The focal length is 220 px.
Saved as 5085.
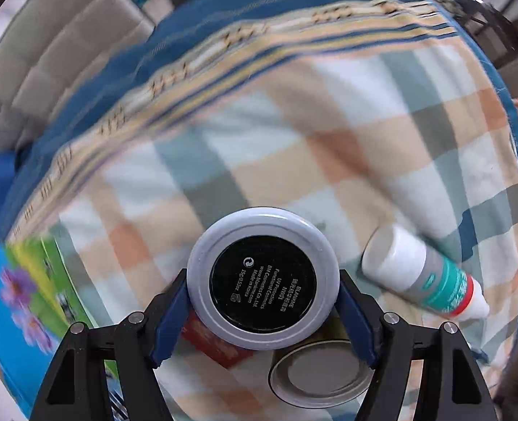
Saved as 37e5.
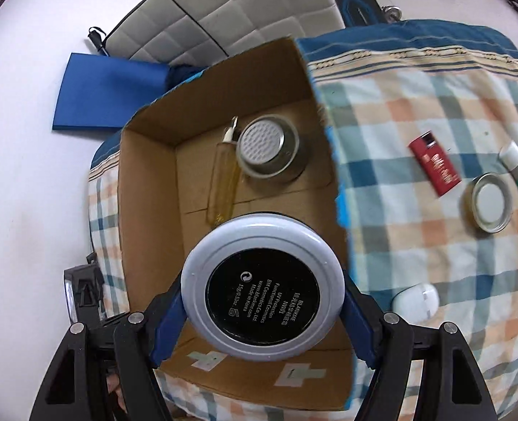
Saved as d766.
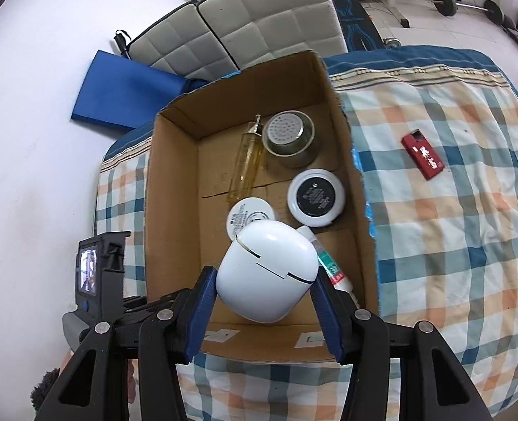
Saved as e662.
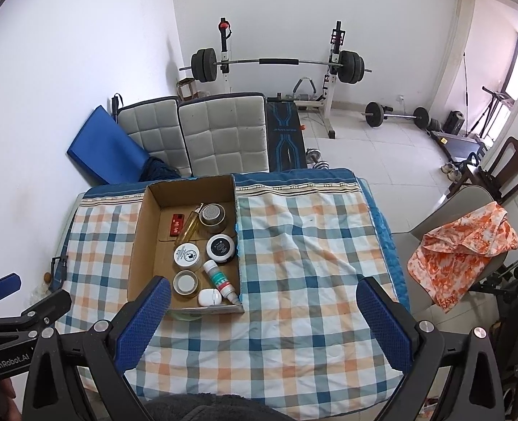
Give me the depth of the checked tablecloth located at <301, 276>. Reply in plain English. The checked tablecloth located at <301, 276> sits about 57.3 centimeters away.
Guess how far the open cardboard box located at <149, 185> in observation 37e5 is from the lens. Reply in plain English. Approximately 30.9 centimeters.
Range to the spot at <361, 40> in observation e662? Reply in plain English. That's 181.0 centimeters.
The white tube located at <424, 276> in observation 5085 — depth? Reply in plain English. The camera is 9.4 centimeters from the white tube located at <424, 276> in observation 5085.
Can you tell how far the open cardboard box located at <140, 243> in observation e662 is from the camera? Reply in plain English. The camera is 53.5 centimeters from the open cardboard box located at <140, 243> in observation e662.
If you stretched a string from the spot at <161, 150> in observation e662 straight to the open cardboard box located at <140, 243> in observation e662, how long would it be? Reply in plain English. I get 83.4 centimeters.
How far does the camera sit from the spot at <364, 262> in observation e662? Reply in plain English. 58.0 centimeters from the camera.
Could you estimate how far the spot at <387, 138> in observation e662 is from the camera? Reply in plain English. 233.5 centimeters, roughly.
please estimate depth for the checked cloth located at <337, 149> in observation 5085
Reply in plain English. 11.4 centimeters.
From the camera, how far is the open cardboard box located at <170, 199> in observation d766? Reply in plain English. 32.9 centimeters, roughly.
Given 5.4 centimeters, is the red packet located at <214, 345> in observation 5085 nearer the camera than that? Nope
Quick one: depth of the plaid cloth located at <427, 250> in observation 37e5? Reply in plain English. 20.0 centimeters.
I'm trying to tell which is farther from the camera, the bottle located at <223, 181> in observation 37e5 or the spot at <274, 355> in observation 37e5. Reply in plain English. The farther one is the bottle located at <223, 181> in observation 37e5.
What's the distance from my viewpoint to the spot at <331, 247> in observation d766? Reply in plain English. It's 28.8 centimeters away.
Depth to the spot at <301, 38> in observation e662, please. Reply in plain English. Roughly 186.1 centimeters.
